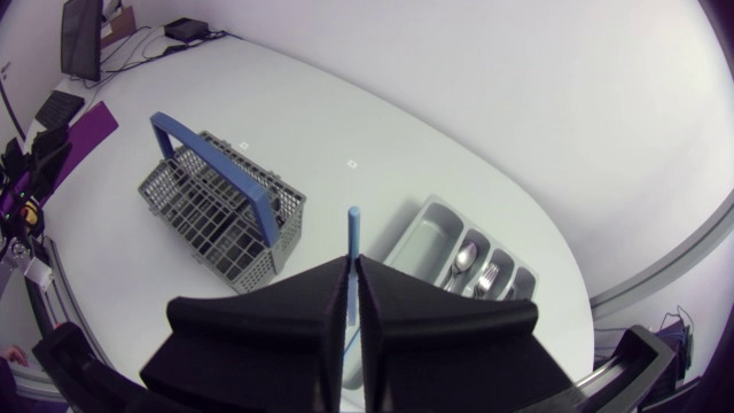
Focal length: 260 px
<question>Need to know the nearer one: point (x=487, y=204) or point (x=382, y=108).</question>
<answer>Point (x=487, y=204)</answer>
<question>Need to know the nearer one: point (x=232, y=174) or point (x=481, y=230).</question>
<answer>Point (x=232, y=174)</answer>
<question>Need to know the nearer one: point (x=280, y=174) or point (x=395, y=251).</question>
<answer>Point (x=395, y=251)</answer>
